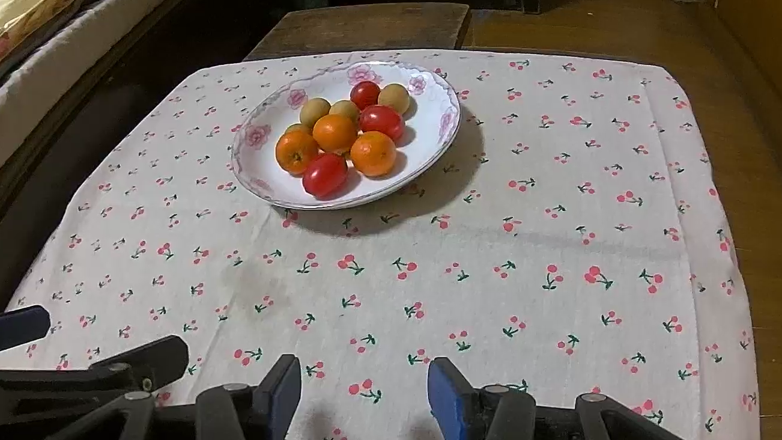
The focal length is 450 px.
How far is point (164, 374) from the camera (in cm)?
16.7
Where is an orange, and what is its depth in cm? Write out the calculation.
Location: (373, 149)
Endpoints: (355, 141), (393, 166)
Apparent size = sqrt((393 - 355)^2 + (166 - 141)^2) = 45 px
Real size: about 3.4 cm
Distance from the camera = focal length * real size / apparent size = 450 * 3.4 / 45 = 34.0 cm
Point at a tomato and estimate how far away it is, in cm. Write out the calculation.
Location: (327, 171)
Endpoints: (308, 192), (342, 157)
Apparent size = sqrt((342 - 308)^2 + (192 - 157)^2) = 49 px
Real size: about 3.6 cm
Distance from the camera = focal length * real size / apparent size = 450 * 3.6 / 49 = 33.1 cm
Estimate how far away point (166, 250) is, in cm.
34.6
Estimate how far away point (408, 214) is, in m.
0.31
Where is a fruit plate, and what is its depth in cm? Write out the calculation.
Location: (433, 112)
Endpoints: (234, 174), (457, 97)
Apparent size = sqrt((457 - 234)^2 + (174 - 97)^2) = 236 px
Real size: about 18.3 cm
Distance from the camera = focal length * real size / apparent size = 450 * 18.3 / 236 = 34.9 cm
